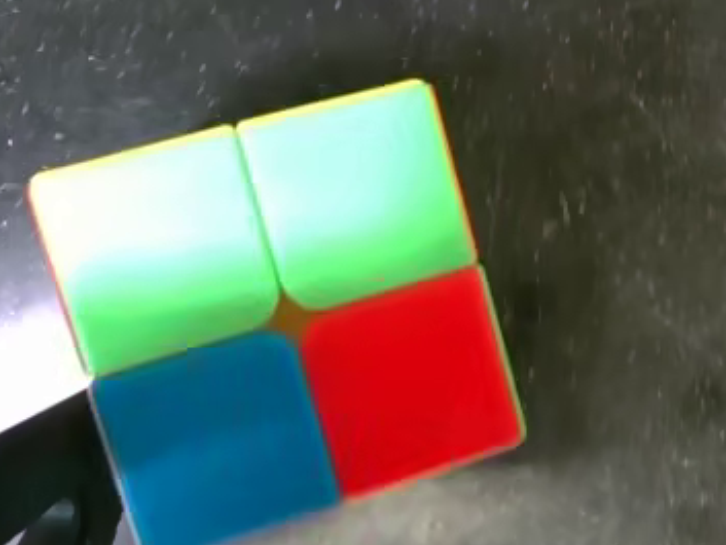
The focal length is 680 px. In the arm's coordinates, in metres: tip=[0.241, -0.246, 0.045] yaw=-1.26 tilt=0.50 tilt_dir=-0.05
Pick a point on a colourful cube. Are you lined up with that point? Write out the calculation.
Colourful cube: at (276, 315)
Where the gripper would land: (449, 404)
Error right in the image ≈ -0.025 m
Error up in the image ≈ 0.015 m
Image right, in the arm's axes = (cos(yaw), sin(yaw)) = (cos(-1.26), sin(-1.26)) = (0.306, -0.952)
Image up, in the arm's axes = (-sin(yaw), cos(yaw)) = (0.952, 0.306)
Move = error right × image right + error up × image up = -0.025 × (0.306, -0.952) + 0.015 × (0.952, 0.306) = (0.007, 0.028) m
Target = tip + move = (0.241, -0.246) + (0.007, 0.028) = (0.248, -0.218) m
Length of the move = √(0.007² + 0.028²) = 0.029 m
Lined up (within 0.02 m)? 0.029 ≥ 0.02, so no
